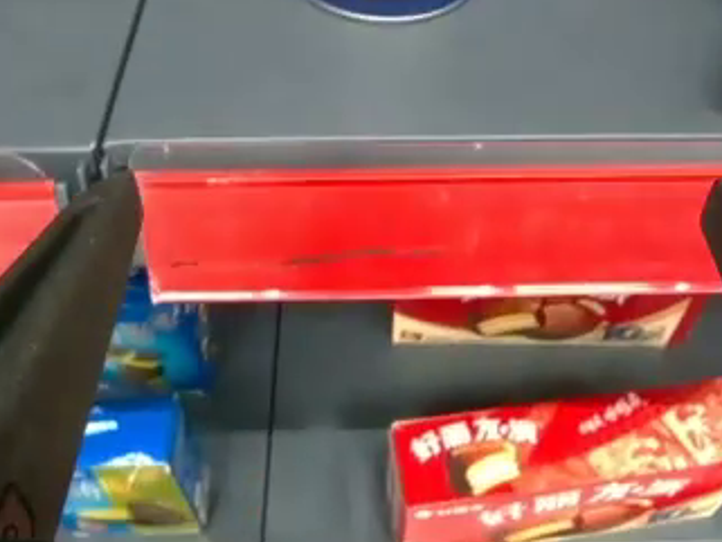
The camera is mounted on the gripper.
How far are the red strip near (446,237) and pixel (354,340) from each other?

approximately 43.6 cm

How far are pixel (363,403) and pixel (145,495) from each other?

approximately 18.7 cm

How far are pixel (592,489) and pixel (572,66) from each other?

approximately 33.6 cm

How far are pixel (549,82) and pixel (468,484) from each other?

approximately 31.7 cm

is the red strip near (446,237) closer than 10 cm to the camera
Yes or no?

no

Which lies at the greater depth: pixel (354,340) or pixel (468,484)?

pixel (354,340)

